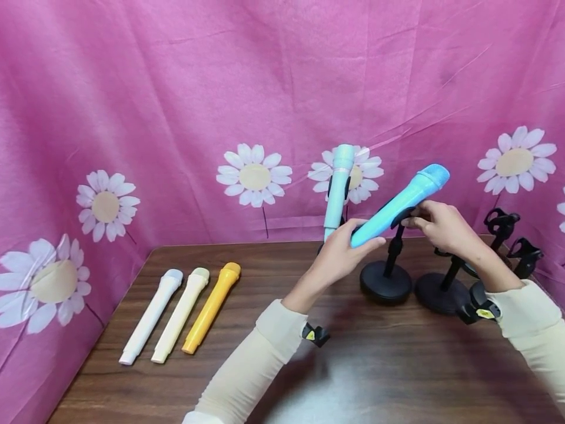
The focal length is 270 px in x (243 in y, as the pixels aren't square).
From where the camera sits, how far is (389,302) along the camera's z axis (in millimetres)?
594

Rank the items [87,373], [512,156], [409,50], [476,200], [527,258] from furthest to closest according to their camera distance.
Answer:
[476,200] → [512,156] → [87,373] → [409,50] → [527,258]

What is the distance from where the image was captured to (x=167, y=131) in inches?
23.40

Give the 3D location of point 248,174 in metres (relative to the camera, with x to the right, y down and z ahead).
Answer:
(-0.084, -0.102, 0.674)

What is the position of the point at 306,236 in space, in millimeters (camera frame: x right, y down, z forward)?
(71, 77, 778)

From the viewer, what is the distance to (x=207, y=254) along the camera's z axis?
0.80 meters

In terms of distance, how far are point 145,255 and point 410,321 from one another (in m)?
0.71

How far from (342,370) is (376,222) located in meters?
0.32

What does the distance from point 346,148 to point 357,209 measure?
0.24m

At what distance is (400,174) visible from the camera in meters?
0.66

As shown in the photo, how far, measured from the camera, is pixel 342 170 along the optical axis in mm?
555

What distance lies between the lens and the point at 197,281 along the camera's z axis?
66.8cm

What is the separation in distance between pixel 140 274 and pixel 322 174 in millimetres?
567

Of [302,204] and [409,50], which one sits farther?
[302,204]

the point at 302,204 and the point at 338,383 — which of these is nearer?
the point at 338,383

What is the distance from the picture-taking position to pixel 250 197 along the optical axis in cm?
71.4

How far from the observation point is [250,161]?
0.66 meters

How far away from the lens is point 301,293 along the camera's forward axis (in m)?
0.41

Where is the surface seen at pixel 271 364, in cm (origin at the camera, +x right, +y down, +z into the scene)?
(-1.6, 24.4, 39.2)

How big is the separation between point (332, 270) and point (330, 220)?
5.81 inches

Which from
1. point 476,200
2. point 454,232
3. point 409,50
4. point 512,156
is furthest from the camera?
point 476,200

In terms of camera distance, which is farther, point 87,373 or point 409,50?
point 87,373

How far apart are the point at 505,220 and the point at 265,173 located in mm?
544
